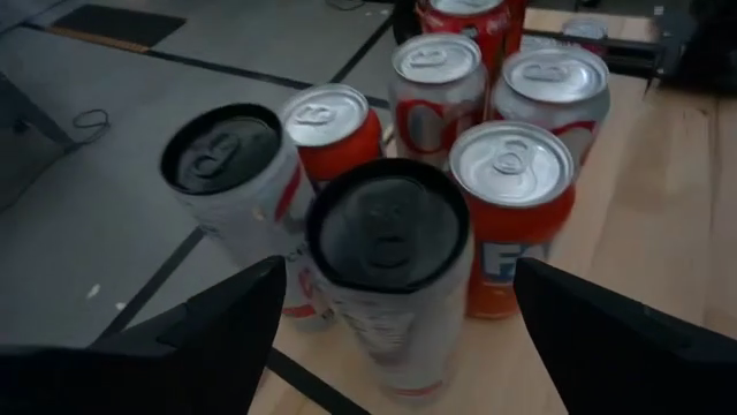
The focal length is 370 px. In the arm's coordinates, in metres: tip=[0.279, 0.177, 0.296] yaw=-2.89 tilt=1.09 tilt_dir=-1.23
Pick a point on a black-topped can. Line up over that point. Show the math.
Black-topped can: pixel (389, 236)
Spot straight below the gripper: (411, 307)
Gap right in the picture ≈ -0.005 m
Gap up in the picture ≈ 0.021 m
Picture right, in the arm's axes = (cos(yaw), sin(yaw)) = (cos(-2.89), sin(-2.89)) = (-0.969, -0.249)
Picture up, in the arm's axes = (-sin(yaw), cos(yaw)) = (0.249, -0.969)
Move = gap right × picture right + gap up × picture up = -0.005 × (-0.969, -0.249) + 0.021 × (0.249, -0.969) = (0.010, -0.019) m
New position = tip + move = (0.279, 0.177) + (0.010, -0.019) = (0.289, 0.158) m
Distance to move = √(0.010² + (-0.019)²) = 0.021 m
Lined up already (within 0.02 m)? 0.021 ≥ 0.02, so no
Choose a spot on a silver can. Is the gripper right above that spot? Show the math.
Silver can: pixel (439, 84)
Spot straight below the gripper: (411, 307)
Gap right in the picture ≈ 0.027 m
Gap up in the picture ≈ 0.140 m
Picture right, in the arm's axes = (cos(yaw), sin(yaw)) = (cos(-2.89), sin(-2.89)) = (-0.969, -0.249)
Picture up, in the arm's axes = (-sin(yaw), cos(yaw)) = (0.249, -0.969)
Move = gap right × picture right + gap up × picture up = 0.027 × (-0.969, -0.249) + 0.140 × (0.249, -0.969) = (0.009, -0.142) m
New position = tip + move = (0.279, 0.177) + (0.009, -0.142) = (0.288, 0.035) m
Distance to move = √(0.009² + (-0.142)²) = 0.142 m
Lined up (within 0.02 m)? 0.142 ≥ 0.02, so no
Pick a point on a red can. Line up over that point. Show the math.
Red can: pixel (477, 19)
Spot straight below the gripper: (411, 307)
Gap right in the picture ≈ 0.061 m
Gap up in the picture ≈ 0.209 m
Picture right, in the arm's axes = (cos(yaw), sin(yaw)) = (cos(-2.89), sin(-2.89)) = (-0.969, -0.249)
Picture up, in the arm's axes = (-sin(yaw), cos(yaw)) = (0.249, -0.969)
Move = gap right × picture right + gap up × picture up = 0.061 × (-0.969, -0.249) + 0.209 × (0.249, -0.969) = (-0.007, -0.218) m
New position = tip + move = (0.279, 0.177) + (-0.007, -0.218) = (0.272, -0.041) m
Distance to move = √((-0.007)² + (-0.218)²) = 0.218 m
Lined up already (within 0.02 m)? 0.218 ≥ 0.02, so no
